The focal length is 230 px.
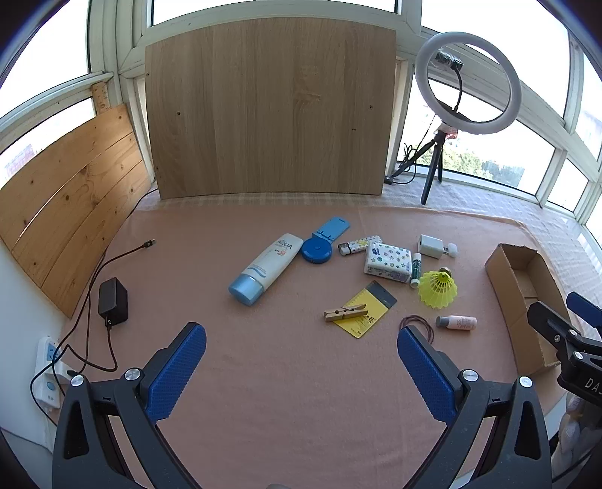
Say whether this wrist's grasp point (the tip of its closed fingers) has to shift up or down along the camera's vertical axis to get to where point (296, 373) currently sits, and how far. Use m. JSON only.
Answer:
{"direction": "down", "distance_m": 0.106}

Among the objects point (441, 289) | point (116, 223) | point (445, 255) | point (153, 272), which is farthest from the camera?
point (116, 223)

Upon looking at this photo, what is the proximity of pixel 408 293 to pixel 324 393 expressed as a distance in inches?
7.81

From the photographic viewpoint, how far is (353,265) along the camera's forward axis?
0.372m

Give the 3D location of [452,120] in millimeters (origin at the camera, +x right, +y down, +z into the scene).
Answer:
(350, -317, 387)

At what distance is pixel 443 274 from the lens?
0.962ft

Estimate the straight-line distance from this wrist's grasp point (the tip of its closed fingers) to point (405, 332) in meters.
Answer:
0.059

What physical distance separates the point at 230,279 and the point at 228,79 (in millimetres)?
411

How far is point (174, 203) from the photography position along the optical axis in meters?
0.498

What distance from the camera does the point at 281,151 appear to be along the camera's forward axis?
468mm

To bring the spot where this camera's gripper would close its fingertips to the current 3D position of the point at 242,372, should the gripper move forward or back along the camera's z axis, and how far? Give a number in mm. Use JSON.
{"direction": "forward", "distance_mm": 119}

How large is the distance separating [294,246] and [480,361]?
1.150ft

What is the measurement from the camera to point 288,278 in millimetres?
352

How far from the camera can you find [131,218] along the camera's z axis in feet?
1.512

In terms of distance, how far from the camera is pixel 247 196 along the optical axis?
20.18 inches

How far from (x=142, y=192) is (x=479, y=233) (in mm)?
897

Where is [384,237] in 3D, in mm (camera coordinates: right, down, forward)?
(154, -35, 418)

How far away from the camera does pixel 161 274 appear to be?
1.147 feet

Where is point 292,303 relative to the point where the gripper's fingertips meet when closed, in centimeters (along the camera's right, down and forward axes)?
(-1.4, 3.2, 19.1)

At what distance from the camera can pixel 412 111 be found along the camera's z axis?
0.497 metres

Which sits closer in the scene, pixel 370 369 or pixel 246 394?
pixel 246 394

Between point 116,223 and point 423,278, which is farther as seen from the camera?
point 116,223

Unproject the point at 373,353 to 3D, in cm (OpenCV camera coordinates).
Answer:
(9.0, 12.5, 26.9)

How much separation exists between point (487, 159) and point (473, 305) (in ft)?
2.084

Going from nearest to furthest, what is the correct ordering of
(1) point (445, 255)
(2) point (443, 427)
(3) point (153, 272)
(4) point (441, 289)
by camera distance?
1. (2) point (443, 427)
2. (4) point (441, 289)
3. (3) point (153, 272)
4. (1) point (445, 255)

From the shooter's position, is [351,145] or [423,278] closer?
[423,278]

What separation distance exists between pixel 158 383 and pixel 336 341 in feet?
0.815
